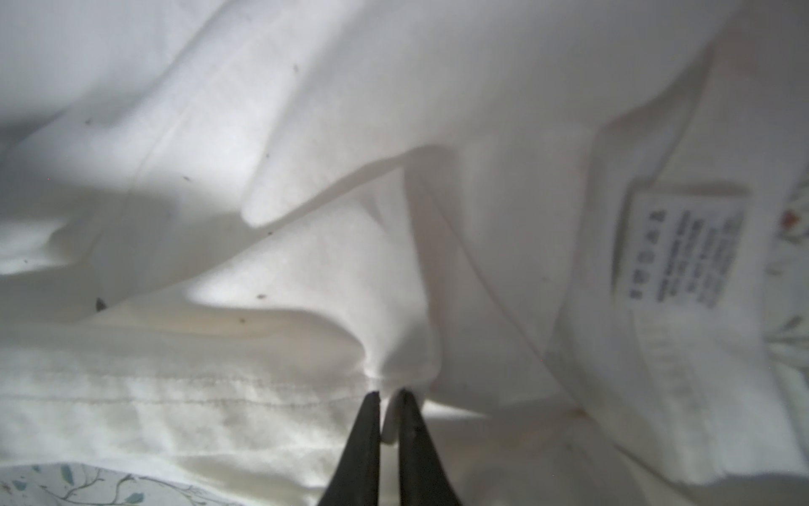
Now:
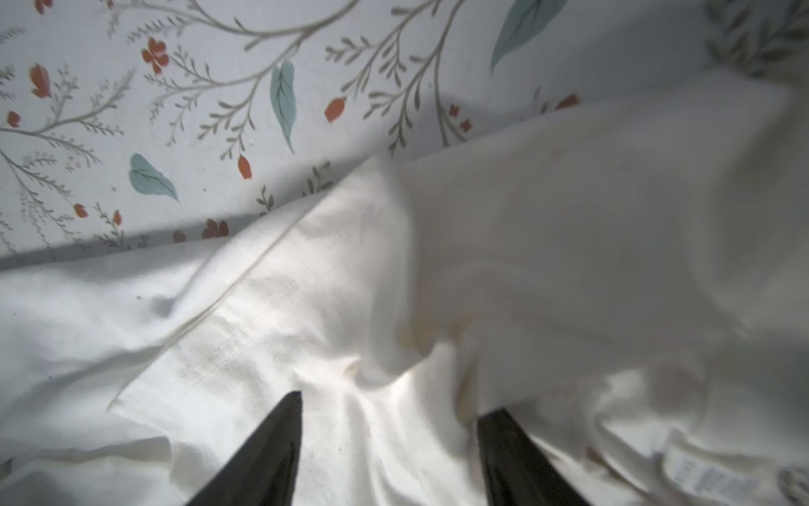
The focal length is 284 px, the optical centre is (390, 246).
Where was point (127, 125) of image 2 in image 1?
out of view
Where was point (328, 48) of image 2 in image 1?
out of view
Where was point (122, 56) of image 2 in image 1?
out of view
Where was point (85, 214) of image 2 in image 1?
out of view
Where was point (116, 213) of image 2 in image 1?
out of view
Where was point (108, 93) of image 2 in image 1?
out of view
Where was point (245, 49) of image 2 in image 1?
out of view
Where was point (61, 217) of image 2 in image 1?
out of view
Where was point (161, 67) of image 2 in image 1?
out of view
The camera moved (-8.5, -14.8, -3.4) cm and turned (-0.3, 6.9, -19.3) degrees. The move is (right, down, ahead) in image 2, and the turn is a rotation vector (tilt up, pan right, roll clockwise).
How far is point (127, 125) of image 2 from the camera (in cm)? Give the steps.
In image 1: out of view, so can't triangulate
Depth ≈ 14.2 cm
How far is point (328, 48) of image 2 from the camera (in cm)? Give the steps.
In image 1: out of view, so can't triangulate
Depth ≈ 11.1 cm
